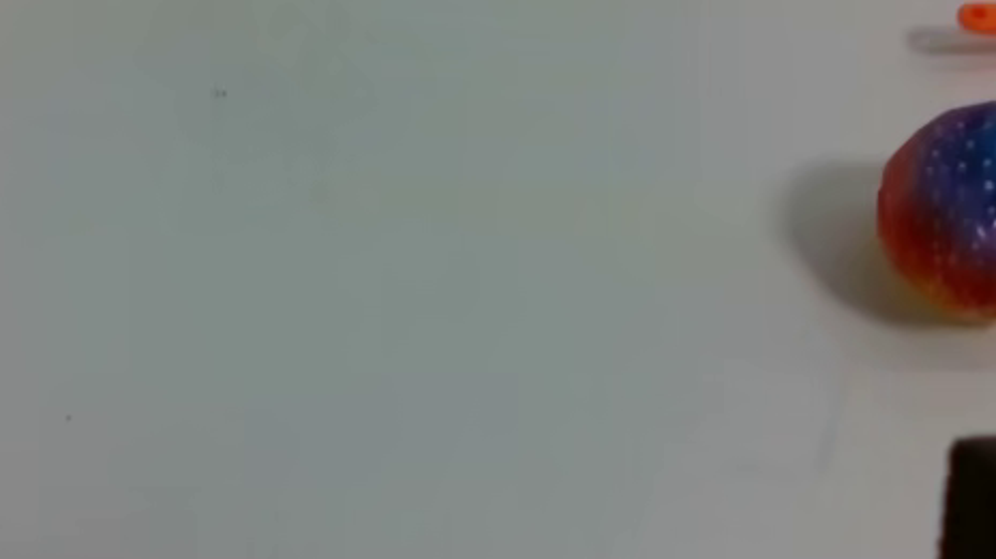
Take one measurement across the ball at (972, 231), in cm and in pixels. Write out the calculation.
Actual span ≈ 6.7 cm
Endpoints: (972, 106), (972, 315)
Apparent span = 315 - 106 = 209 px
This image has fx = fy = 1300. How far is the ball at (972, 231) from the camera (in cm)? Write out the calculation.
Depth = focal length * actual span / apparent span = 1300 * 6.7 / 209 = 41.7 cm
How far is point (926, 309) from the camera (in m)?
0.437
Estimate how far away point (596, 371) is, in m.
0.419
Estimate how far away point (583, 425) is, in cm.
40.7
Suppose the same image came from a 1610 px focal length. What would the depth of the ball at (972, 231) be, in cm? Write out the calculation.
Depth = focal length * actual span / apparent span = 1610 * 6.7 / 209 = 51.6 cm
